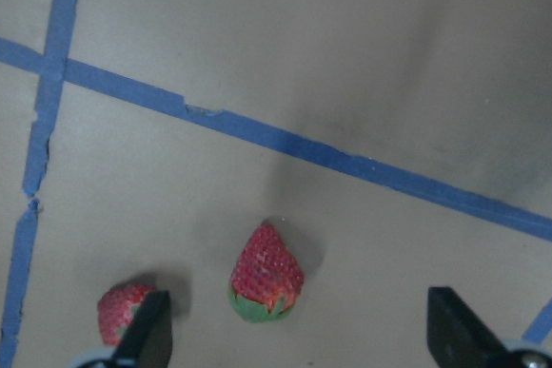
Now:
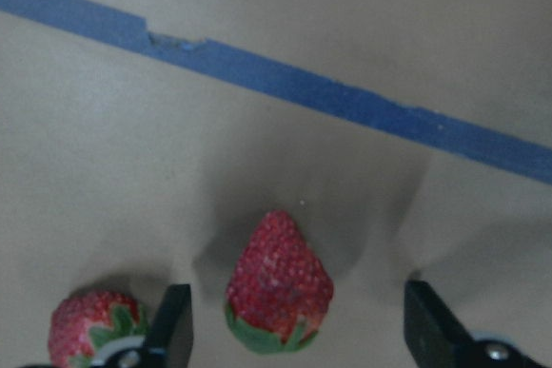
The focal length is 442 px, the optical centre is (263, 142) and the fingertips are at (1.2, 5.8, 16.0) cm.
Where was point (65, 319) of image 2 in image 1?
[112, 302]
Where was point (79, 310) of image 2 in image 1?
[122, 296]
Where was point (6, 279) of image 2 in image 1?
[62, 276]
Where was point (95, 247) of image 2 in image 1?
[133, 252]
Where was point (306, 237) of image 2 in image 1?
[285, 241]
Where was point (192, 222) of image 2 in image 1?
[206, 232]
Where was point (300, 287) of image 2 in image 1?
[281, 274]
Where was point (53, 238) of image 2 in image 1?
[103, 245]
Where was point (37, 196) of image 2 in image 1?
[94, 213]
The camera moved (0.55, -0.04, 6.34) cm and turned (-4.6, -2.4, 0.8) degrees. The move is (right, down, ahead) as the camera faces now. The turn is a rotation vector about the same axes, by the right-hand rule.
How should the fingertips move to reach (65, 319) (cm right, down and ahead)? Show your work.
Match in image 1: (112, 302)
Lens distortion: small
Without the rotation = (112, 302) rotated by (4.6, 2.4, -0.8) degrees = (138, 263)
Shift in x = 138 - 65 = 73 px
Pixels from centre = 138 - 263 = -125 px
Depth = (focal length * move right - pixels from centre * move ahead) / shift = (442 * 0.55 - (-125) * 6.34) / 73 = (243.1 - (-792.5)) / 73 = 1035.6 / 73 = 14.2 cm
Right of the camera = (x - centre x) * depth / focal length = (65 - 263) * 14.2 / 442 = -6.4 cm
Down from the camera = (y - centre y) * depth / focal length = (319 - 142) * 14.2 / 442 = 5.7 cm
From the fingertips = (right, down, depth) - fingertips = (-6.4, 5.7, 14.2) - (1.2, 5.8, 16.0) = (-7.6, -0.1, -1.8) cm
Is that point where the fingertips would close? no
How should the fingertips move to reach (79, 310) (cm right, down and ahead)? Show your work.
Match in image 1: (122, 296)
Lens distortion: small
Without the rotation = (122, 296) rotated by (4.6, 2.4, -0.8) degrees = (147, 257)
Shift in x = 147 - 79 = 68 px
Pixels from centre = 147 - 263 = -116 px
Depth = (focal length * move right - pixels from centre * move ahead) / shift = (442 * 0.55 - (-116) * 6.34) / 68 = (243.1 - (-735.44)) / 68 = 978.54 / 68 = 14.4 cm
Right of the camera = (x - centre x) * depth / focal length = (79 - 263) * 14.4 / 442 = -6.0 cm
Down from the camera = (y - centre y) * depth / focal length = (310 - 142) * 14.4 / 442 = 5.5 cm
From the fingertips = (right, down, depth) - fingertips = (-6.0, 5.5, 14.4) - (1.2, 5.8, 16.0) = (-7.2, -0.3, -1.6) cm
Is that point where the fingertips would close? no
